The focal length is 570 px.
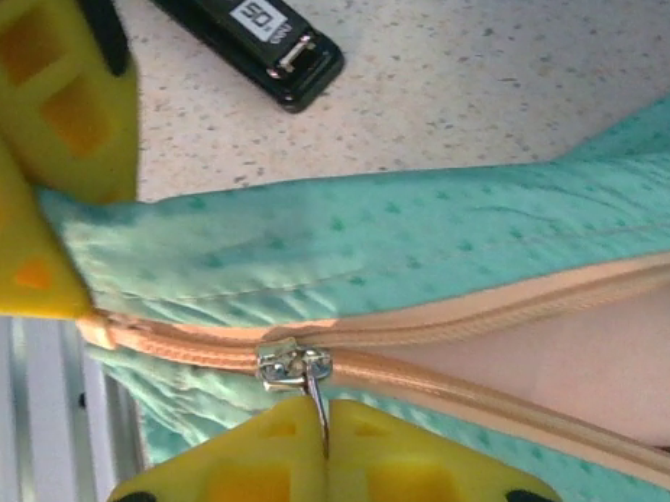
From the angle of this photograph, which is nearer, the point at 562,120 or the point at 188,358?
the point at 188,358

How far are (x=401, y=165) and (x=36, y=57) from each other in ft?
0.558

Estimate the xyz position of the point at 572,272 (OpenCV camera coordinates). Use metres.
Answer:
(0.042, 0.004, 0.101)

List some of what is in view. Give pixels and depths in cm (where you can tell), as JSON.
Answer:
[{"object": "slider", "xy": [287, 366], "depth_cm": 9.2}, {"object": "orange zipper tape", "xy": [507, 314]}]

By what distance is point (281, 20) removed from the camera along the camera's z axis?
22.3 cm

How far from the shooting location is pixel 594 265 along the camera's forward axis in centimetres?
10.3

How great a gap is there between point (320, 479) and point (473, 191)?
5.3cm

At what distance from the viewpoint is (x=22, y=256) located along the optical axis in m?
0.076

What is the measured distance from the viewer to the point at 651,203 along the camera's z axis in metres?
0.123

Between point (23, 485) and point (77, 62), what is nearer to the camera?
point (77, 62)

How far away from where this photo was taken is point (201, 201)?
0.262ft

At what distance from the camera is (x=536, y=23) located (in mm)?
232

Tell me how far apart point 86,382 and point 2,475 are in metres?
0.054

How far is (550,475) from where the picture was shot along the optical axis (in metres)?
0.108

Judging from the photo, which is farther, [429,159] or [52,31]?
[429,159]

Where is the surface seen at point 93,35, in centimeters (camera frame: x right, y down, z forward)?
(-3.5, -3.2, 8.0)

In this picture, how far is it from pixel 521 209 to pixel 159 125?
215mm

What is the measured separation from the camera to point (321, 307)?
0.280 feet
